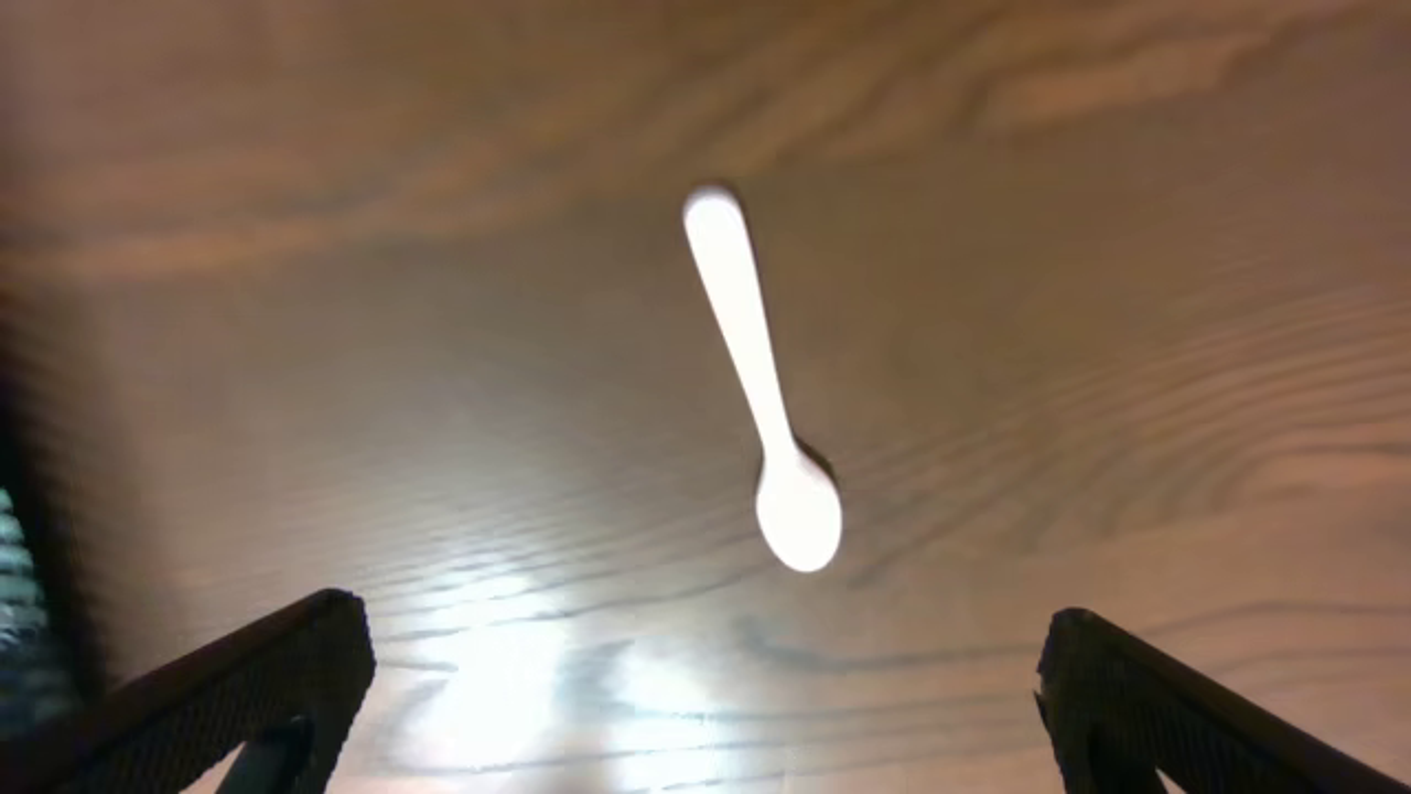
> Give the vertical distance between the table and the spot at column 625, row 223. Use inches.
0.0
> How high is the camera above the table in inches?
11.0
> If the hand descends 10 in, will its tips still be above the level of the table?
No.
